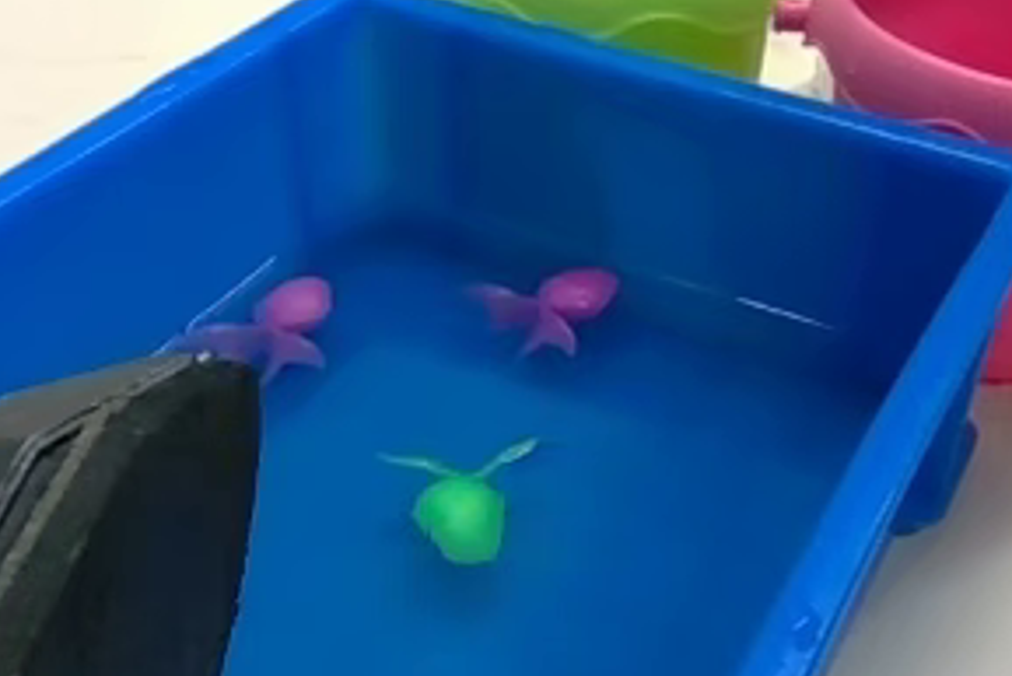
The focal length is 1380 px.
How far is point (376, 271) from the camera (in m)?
0.38
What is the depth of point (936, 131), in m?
0.31
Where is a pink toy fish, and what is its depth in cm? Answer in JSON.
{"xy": [569, 295], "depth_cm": 35.7}
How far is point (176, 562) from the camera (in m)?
0.08
